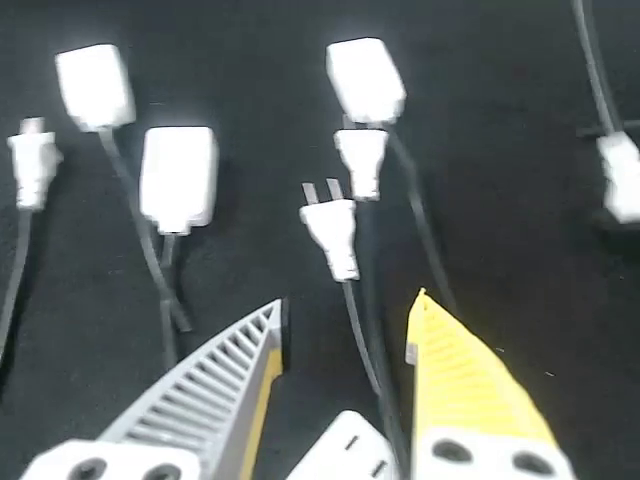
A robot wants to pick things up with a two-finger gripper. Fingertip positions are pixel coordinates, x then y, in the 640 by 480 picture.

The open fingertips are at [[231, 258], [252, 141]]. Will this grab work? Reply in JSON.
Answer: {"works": false, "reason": "misses"}

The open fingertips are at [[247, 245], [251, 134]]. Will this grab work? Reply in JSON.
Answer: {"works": false, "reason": "misses"}

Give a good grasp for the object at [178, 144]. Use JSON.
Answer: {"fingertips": [[132, 190], [234, 190]]}

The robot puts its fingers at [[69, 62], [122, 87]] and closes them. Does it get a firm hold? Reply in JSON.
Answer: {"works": false, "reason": "finger_hits_object"}

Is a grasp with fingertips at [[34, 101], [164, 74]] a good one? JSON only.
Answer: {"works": true}

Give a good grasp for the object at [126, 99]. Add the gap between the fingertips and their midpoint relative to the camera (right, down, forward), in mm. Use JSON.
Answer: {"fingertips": [[54, 110], [148, 89]], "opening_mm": 55, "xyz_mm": [-123, -80, 271]}

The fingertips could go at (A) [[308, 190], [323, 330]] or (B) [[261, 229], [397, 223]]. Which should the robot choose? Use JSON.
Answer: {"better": "B", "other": "slips"}

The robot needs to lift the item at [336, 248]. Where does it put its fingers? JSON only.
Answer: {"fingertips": [[259, 227], [398, 226]]}

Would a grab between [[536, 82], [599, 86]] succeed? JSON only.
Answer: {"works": false, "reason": "slips"}

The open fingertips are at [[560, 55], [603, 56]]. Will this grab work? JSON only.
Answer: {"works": true}

